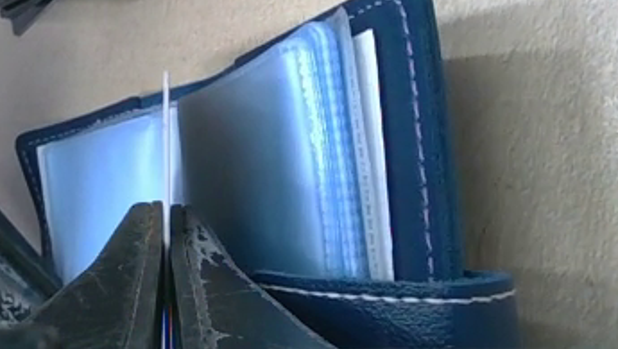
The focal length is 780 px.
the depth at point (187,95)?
Roughly 0.169 meters.
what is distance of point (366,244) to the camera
Roughly 0.123 meters.
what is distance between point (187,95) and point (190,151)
Roughly 0.013 meters.
